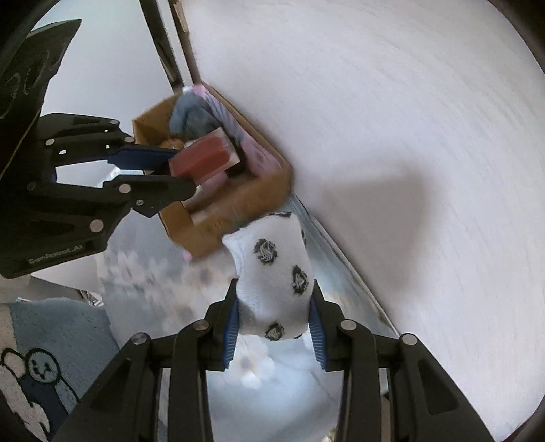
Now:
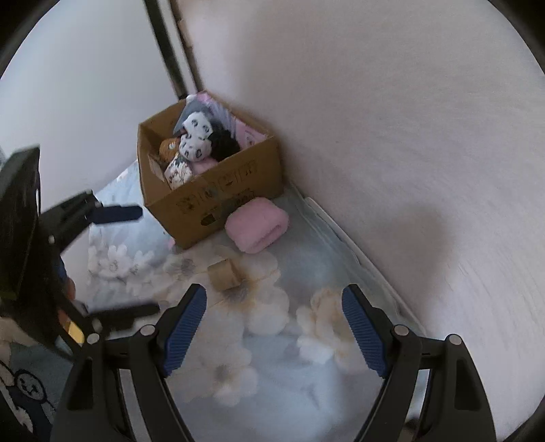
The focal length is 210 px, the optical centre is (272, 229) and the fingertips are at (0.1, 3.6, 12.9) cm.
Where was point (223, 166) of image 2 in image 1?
[241, 197]
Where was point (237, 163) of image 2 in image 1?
[254, 193]
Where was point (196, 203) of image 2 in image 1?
[214, 227]
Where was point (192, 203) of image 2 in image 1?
[211, 228]
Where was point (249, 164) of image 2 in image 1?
[263, 192]
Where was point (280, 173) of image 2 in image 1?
[287, 190]
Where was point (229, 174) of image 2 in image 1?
[245, 202]
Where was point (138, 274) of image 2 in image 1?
[156, 283]
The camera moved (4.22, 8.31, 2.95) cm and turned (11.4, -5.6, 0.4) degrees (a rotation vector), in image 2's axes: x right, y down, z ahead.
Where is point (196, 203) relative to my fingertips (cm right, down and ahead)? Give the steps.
Match in image 1: (214, 227)
Lens distortion: small
Corrected for the turn = (214, 227) rotated by (-11.4, 5.6, -0.4) degrees = (235, 269)
Disparity in y = 269 − 203 = 66 px
Pixels from centre = 269 − 229 = 40 px
Depth = (focal length × move down − pixels from centre × move ahead) / disparity = (210 × 8.31 − 40 × 2.95) / 66 = (1745.1 − 118) / 66 = 1627.1 / 66 = 24.7 cm
Right of the camera ≈ -9.5 cm
Down from the camera ≈ -3.3 cm
From the fingertips = (right, down, depth) − fingertips = (-9.5, -3.3, 24.7) − (0.1, 3.6, 12.9) = (-9.6, -6.9, 11.8) cm
If I closed now, would that point be between the fingertips? no
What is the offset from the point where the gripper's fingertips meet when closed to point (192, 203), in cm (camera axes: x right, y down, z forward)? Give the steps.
Match in image 1: (211, 228)
Lens distortion: small
Corrected for the turn = (211, 228) rotated by (-11.4, 5.6, -0.4) degrees = (232, 270)
Disparity in y = 270 − 203 = 67 px
Pixels from centre = 270 − 229 = 41 px
Depth = (focal length × move down − pixels from centre × move ahead) / disparity = (210 × 8.31 − 41 × 2.95) / 67 = (1745.1 − 120.95) / 67 = 1624.15 / 67 = 24.2 cm
Right of the camera ≈ -9.9 cm
Down from the camera ≈ -3.2 cm
From the fingertips = (right, down, depth) − fingertips = (-9.9, -3.2, 24.2) − (0.1, 3.6, 12.9) = (-10.0, -6.8, 11.3) cm
If I closed now, would that point be between the fingertips? no
